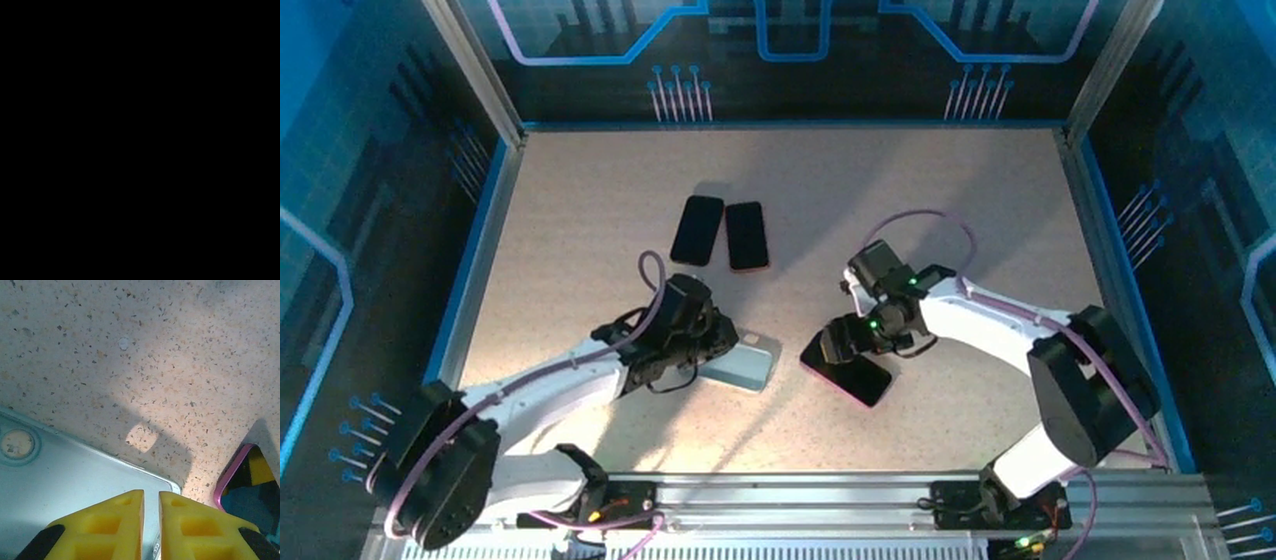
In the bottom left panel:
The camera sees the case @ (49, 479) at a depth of 5.1 in.
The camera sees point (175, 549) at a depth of 2.1 in.
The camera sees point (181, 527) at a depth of 2.7 in.
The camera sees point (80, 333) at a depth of 5.3 in.
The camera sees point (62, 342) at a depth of 5.1 in.
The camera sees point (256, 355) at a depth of 8.8 in.
